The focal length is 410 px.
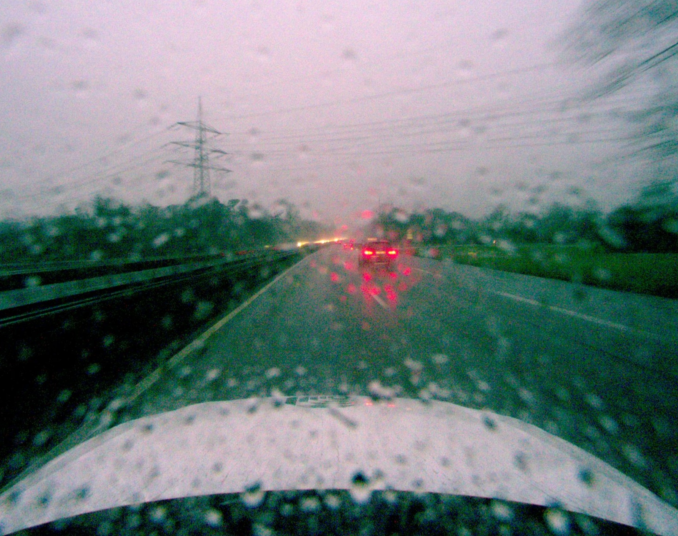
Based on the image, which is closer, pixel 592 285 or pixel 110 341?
pixel 110 341

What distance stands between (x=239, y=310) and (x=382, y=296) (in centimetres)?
424

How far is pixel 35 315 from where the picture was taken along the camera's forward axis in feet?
17.1

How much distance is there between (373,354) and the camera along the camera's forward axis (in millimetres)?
5712

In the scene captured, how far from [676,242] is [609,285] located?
48.1m

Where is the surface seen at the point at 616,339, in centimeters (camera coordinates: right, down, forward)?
(425, 107, 671)

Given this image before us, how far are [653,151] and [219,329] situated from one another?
674 inches

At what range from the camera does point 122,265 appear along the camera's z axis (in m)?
7.18

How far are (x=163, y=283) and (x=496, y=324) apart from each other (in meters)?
7.36

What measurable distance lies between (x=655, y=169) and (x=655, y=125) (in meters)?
2.33

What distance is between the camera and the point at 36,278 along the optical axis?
15.4 feet

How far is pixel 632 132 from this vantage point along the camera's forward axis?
51.5 feet

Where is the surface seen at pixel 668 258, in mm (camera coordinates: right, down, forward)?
(30477, -944, 40295)

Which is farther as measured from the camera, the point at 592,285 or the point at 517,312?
the point at 592,285

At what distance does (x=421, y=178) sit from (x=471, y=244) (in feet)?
80.8

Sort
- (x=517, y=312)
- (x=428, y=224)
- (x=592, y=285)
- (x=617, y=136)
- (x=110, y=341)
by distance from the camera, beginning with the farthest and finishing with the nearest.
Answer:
(x=428, y=224)
(x=617, y=136)
(x=592, y=285)
(x=517, y=312)
(x=110, y=341)

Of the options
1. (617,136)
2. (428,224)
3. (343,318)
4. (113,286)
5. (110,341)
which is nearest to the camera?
(110,341)

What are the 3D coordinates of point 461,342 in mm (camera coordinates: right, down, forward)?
(1861, 1115, 6544)

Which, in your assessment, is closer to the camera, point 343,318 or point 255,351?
point 255,351

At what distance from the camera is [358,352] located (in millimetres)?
5882

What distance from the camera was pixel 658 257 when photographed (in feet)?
140

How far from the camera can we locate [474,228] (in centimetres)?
2879

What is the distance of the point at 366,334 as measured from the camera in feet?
23.0
